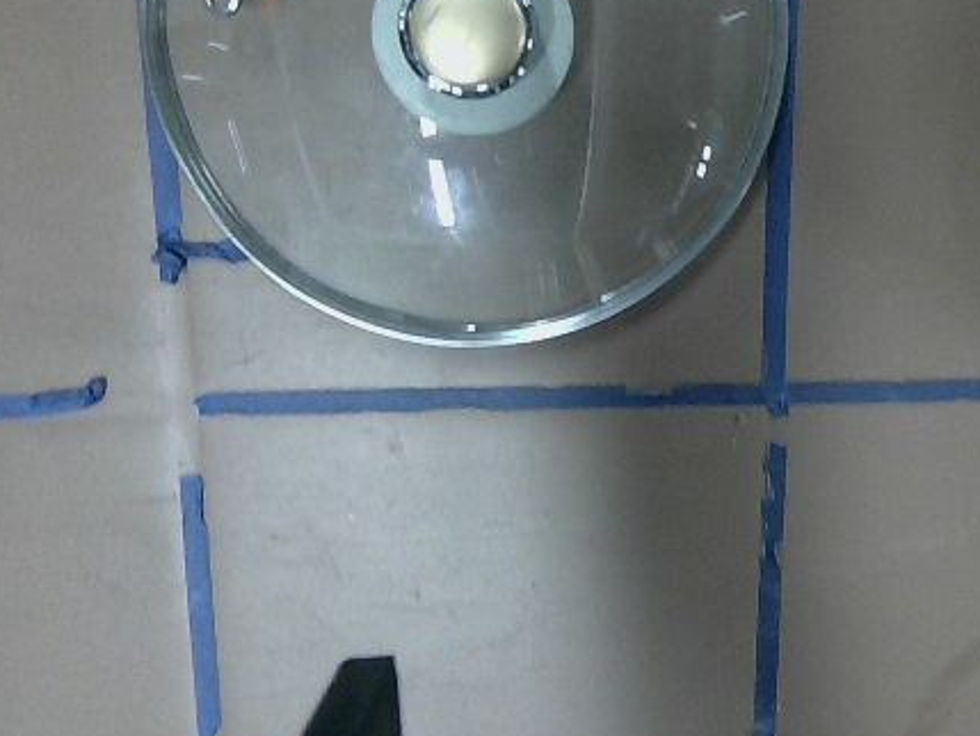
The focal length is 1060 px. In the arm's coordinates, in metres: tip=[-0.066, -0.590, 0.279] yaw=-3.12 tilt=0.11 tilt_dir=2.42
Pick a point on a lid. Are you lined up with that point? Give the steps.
Lid: pixel (627, 158)
Where the gripper would land: (607, 321)
Offset right in the picture: about 0.009 m
Offset up in the picture: about 0.065 m
Picture right, in the arm's axes = (cos(yaw), sin(yaw)) = (cos(-3.12), sin(-3.12)) = (-1.000, -0.022)
Picture up, in the arm's axes = (-sin(yaw), cos(yaw)) = (0.022, -1.000)
Move = offset right * picture right + offset up * picture up = 0.009 * (-1.000, -0.022) + 0.065 * (0.022, -1.000) = (-0.008, -0.065) m
New position = tip + move = (-0.066, -0.590) + (-0.008, -0.065) = (-0.074, -0.655) m
Length of the move = sqrt((-0.008)^2 + (-0.065)^2) = 0.065 m
Lined up (within 0.02 m)? 0.065 >= 0.02, so no
